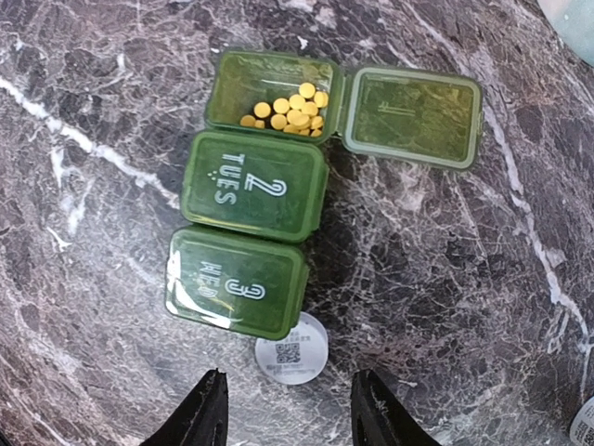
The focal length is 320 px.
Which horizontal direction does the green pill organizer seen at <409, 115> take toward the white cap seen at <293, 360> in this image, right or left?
left
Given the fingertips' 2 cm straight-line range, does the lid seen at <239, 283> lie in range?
no
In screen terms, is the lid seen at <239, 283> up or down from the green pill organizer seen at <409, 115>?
down
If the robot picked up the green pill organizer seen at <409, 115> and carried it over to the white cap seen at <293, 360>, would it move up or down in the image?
down
